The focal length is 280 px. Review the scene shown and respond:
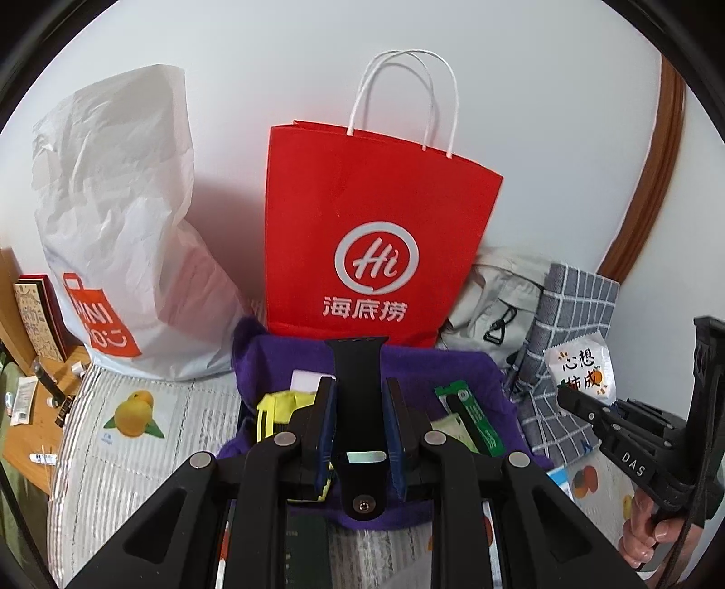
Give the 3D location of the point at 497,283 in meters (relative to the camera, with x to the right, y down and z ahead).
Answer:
(0.185, -0.042, 0.336)

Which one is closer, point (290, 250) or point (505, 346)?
point (290, 250)

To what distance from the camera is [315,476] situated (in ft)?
0.211

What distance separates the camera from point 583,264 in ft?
1.557

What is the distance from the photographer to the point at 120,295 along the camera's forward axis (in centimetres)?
16.1

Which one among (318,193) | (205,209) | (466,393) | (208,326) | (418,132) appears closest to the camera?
(318,193)

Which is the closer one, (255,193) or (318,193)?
(318,193)

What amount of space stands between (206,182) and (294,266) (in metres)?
0.182

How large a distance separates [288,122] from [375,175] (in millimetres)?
152

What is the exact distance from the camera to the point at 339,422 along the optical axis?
4.19 inches

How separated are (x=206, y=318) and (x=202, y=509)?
241 millimetres

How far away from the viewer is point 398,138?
11.59 inches

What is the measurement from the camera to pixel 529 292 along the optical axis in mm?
334

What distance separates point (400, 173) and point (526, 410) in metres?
0.344

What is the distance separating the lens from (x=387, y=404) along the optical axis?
9.7 cm

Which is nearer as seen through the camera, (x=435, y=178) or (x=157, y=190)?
(x=157, y=190)

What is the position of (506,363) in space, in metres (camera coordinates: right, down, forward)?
(0.236, 0.077, 0.392)

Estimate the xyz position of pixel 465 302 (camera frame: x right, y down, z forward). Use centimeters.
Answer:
(15.2, -1.7, 37.3)

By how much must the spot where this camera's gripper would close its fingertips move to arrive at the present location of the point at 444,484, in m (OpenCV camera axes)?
(0.021, 0.006, -0.075)

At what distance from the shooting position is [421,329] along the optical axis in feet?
1.148

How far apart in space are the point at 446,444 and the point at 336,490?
0.706 ft

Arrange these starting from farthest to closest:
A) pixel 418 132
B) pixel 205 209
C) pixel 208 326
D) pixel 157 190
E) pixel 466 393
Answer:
pixel 466 393 > pixel 205 209 > pixel 418 132 > pixel 208 326 > pixel 157 190

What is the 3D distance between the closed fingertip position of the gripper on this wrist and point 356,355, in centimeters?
1.8

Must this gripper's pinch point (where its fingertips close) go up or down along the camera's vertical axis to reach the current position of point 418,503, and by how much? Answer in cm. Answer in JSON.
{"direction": "down", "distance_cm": 14.5}

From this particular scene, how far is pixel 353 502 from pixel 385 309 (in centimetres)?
24.4

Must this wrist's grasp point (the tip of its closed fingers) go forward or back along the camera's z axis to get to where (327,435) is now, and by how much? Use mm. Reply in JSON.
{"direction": "back", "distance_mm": 51}

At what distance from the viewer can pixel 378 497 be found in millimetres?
94
